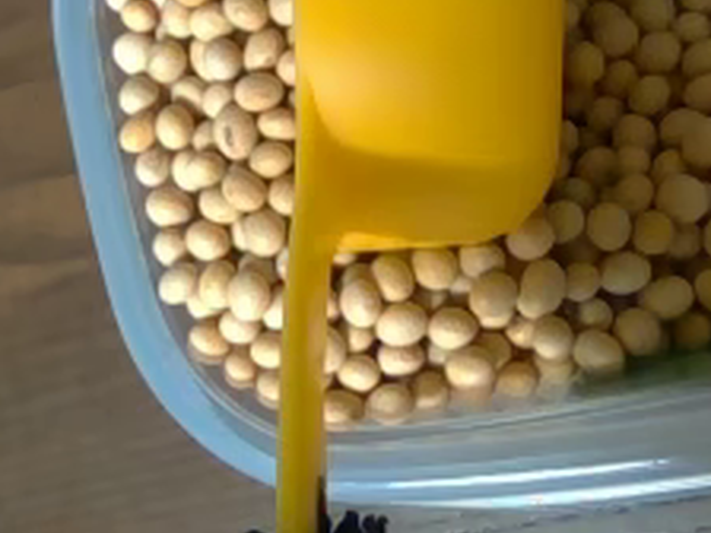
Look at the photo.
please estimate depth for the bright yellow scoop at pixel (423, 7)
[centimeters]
about 11.7 centimeters
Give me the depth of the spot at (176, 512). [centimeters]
about 23.9 centimeters
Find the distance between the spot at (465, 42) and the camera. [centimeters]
about 11.8 centimeters
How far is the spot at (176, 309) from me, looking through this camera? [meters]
about 0.157 meters
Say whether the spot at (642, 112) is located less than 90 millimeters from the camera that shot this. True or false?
false
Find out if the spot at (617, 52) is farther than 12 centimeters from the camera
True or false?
true
